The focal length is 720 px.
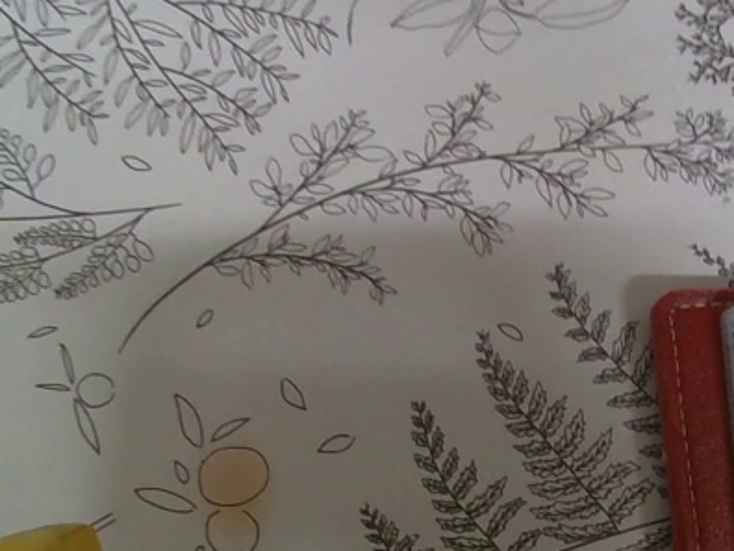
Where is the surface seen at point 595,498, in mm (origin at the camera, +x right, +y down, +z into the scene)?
(43, 42, 131)

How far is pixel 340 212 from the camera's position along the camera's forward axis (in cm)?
14.3

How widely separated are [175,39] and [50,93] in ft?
0.09

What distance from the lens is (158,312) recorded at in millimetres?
142

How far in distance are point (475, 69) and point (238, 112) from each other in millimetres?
49

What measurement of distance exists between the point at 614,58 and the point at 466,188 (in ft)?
0.14

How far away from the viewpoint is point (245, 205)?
0.14 meters

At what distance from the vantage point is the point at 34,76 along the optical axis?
5.99 inches

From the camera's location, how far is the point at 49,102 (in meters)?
0.15

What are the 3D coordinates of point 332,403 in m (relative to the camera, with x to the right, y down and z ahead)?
(-0.006, 0.024, 0.137)

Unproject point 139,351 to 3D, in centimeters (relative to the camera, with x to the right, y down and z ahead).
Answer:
(-4.2, 1.4, 14.1)

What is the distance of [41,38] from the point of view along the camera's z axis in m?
0.15

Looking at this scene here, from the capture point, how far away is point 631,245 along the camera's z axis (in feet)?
0.46

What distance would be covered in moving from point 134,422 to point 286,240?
0.04m

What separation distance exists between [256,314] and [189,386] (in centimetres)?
1.8

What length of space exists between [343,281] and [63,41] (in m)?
0.07

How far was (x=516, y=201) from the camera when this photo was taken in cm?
14.2

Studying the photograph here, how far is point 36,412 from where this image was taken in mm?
140
